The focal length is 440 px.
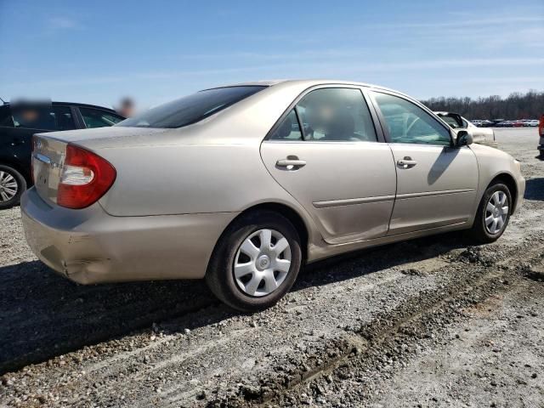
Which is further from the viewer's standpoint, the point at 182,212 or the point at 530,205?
the point at 530,205

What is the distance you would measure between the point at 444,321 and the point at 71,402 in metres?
2.21

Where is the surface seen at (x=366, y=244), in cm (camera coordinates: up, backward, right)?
(-32, -353, 75)

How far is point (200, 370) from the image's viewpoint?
233cm

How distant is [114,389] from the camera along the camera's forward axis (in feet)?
7.07

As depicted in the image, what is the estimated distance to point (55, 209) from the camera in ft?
8.29

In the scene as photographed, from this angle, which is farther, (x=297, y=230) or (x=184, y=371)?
(x=297, y=230)

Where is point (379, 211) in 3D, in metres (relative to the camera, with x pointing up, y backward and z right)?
(-0.06, -3.48, 0.85)

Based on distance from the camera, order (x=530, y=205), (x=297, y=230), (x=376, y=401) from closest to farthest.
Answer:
(x=376, y=401) < (x=297, y=230) < (x=530, y=205)

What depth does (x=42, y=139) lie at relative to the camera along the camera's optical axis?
9.43ft

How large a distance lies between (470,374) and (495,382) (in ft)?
0.39

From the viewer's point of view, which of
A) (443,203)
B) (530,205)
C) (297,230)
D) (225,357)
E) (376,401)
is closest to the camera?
(376,401)

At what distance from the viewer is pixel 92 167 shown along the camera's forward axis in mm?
2404

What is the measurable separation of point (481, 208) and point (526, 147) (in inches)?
680

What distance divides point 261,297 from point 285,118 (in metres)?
1.24

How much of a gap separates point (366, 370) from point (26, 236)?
2264mm

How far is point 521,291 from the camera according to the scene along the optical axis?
3.36 metres

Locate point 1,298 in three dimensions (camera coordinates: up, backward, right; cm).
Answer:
(-68, -319, -195)

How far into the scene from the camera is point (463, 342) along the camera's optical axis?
262 cm

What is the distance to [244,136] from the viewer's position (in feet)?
9.32

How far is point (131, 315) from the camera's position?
9.61 ft

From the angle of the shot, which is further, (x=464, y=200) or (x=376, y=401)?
(x=464, y=200)

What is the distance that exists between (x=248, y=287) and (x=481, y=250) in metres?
2.60
